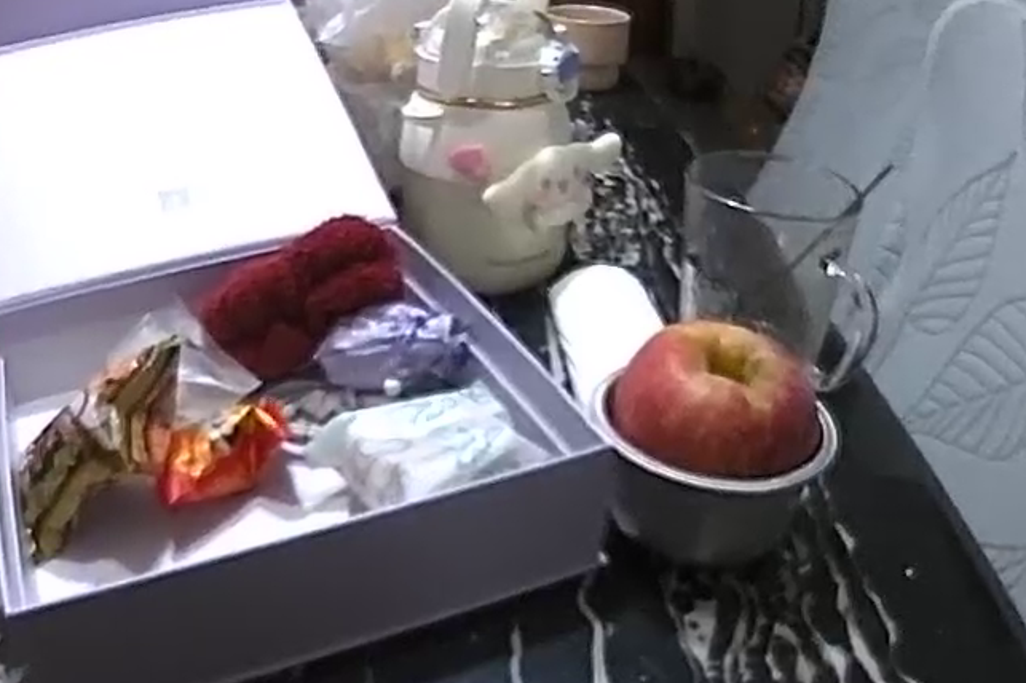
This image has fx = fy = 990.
Do you know how wide the cream kettle at (503, 174) is in millimeters? A rough figure will do.
101 mm.
Who's farther from the camera here, the metal bowl at (707, 519) or the cream kettle at (503, 174)?
The cream kettle.
Which one's further back, the lilac wrapper at (396, 347) or the lilac box at (149, 109)?
The lilac box.
what is distance between the cream kettle at (503, 174) and the lilac wrapper at (396, 347)
(in millimeters) A rough figure will do.
127 mm.
